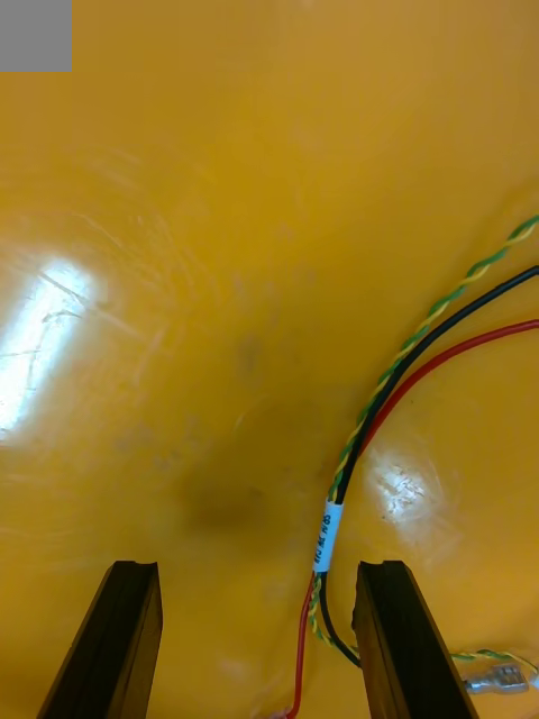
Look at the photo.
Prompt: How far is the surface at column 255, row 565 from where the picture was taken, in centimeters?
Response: 12.5

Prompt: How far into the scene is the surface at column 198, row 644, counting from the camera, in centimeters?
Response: 13.9

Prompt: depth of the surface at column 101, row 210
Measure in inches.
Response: 3.5

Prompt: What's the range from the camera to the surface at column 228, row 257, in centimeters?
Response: 9.2

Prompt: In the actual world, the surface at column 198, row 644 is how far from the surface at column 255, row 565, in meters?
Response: 0.039

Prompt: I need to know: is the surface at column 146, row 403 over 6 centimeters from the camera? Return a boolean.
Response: True

